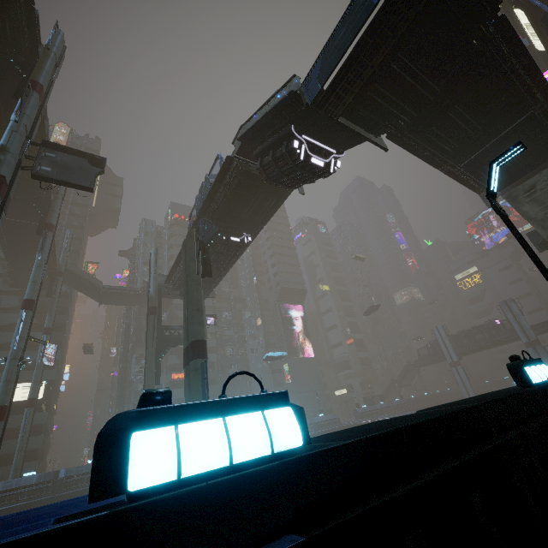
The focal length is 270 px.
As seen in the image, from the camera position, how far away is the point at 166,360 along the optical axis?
52.5 metres

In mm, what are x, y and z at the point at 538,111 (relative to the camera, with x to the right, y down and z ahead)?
(14039, -8624, 14562)

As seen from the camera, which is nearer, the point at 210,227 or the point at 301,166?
the point at 301,166

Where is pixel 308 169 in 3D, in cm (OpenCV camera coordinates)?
(189, -567, 1493)

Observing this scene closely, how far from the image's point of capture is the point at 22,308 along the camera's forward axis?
24.6 metres

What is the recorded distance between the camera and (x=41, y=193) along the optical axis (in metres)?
31.0

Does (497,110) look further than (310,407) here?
No

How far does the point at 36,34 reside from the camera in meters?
20.1

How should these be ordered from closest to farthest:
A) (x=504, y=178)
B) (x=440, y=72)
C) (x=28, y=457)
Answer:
(x=440, y=72) < (x=504, y=178) < (x=28, y=457)

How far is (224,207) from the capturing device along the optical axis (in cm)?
2081

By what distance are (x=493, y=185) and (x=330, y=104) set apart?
25.0ft

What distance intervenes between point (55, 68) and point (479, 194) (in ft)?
115

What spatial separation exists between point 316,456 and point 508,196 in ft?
89.0

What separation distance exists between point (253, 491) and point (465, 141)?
1965 cm

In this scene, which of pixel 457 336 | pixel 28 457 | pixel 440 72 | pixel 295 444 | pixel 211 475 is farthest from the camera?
pixel 457 336

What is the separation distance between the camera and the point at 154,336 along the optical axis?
29.5 meters

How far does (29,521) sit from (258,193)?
791 inches

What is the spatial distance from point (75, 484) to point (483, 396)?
41868 mm

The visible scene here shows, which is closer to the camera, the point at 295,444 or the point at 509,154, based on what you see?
the point at 295,444

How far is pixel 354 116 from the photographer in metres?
12.9

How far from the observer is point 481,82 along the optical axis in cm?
1255

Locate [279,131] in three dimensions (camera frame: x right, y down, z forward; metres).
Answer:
(0.30, -7.70, 14.80)

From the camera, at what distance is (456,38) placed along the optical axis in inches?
425
